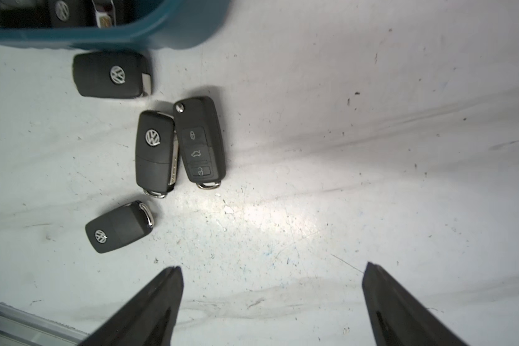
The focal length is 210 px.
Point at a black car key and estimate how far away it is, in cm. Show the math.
Location: (122, 226)
Opposite edges: (90, 241), (150, 212)
Apparent span = √((150 - 90)² + (241 - 212)²) = 67 px
Physical span ≈ 6.5 cm
Depth = focal length × physical span / apparent span = 210 × 6.5 / 67 = 20.4 cm
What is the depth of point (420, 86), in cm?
14.6
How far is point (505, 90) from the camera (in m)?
0.139
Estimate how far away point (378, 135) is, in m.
0.156
